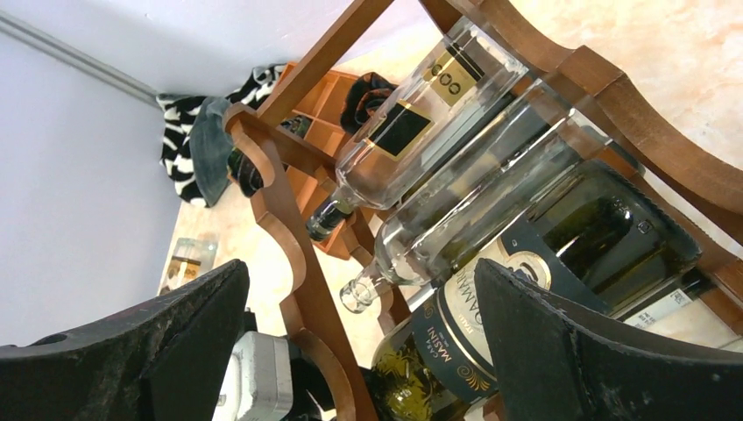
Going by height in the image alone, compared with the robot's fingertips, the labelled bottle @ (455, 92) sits higher.
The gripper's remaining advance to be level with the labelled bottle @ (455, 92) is 7.7 inches.
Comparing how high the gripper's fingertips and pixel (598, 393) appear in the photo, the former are higher.
